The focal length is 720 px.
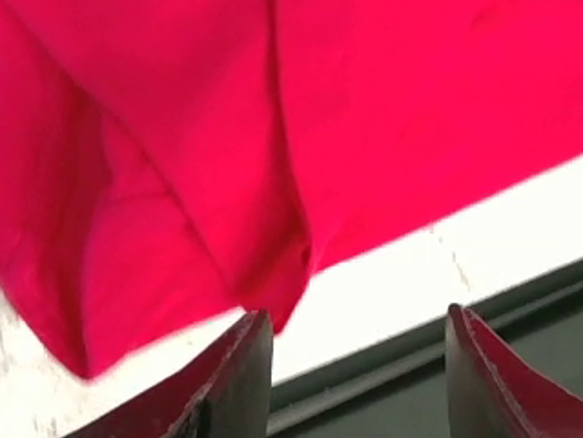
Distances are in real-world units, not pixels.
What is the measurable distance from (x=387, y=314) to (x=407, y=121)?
87mm

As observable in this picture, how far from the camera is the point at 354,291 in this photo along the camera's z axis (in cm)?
30.0

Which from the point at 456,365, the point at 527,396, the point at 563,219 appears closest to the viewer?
the point at 527,396

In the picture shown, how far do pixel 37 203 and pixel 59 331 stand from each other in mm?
46

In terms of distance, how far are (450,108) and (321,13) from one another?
0.066 metres

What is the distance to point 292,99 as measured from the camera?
251 mm

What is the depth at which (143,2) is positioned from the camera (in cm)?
22.8

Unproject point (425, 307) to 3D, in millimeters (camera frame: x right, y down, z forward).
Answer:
(60, 40, 315)

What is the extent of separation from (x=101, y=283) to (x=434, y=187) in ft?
0.437

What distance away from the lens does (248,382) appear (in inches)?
4.65

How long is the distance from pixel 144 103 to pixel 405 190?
108 mm

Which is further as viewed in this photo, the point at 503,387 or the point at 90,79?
the point at 90,79

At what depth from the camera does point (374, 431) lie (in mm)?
326

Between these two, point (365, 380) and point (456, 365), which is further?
point (365, 380)

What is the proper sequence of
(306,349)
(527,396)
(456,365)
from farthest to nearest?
(306,349), (456,365), (527,396)

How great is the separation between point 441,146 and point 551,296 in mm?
110

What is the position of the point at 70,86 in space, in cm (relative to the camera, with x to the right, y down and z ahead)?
(-6.9, -4.2, 23.4)

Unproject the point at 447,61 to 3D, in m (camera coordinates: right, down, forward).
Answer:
(0.060, -0.060, 0.270)

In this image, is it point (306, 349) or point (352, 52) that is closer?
point (352, 52)

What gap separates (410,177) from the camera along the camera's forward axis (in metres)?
0.283

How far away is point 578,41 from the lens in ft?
0.939

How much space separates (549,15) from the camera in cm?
27.8

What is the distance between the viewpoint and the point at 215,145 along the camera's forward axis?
24.7 centimetres
